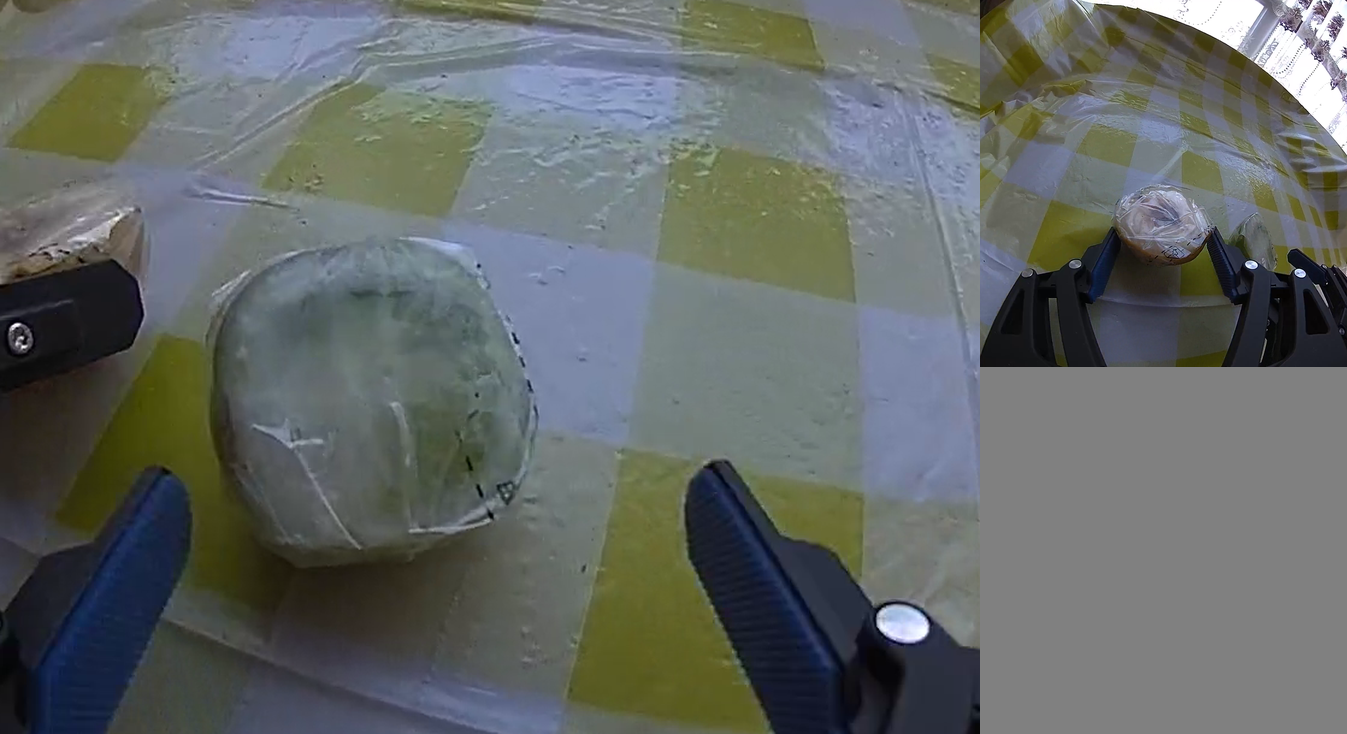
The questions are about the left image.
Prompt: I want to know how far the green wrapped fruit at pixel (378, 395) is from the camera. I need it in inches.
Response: ~4.9in.

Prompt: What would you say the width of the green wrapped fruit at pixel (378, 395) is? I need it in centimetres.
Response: ~5.7cm.

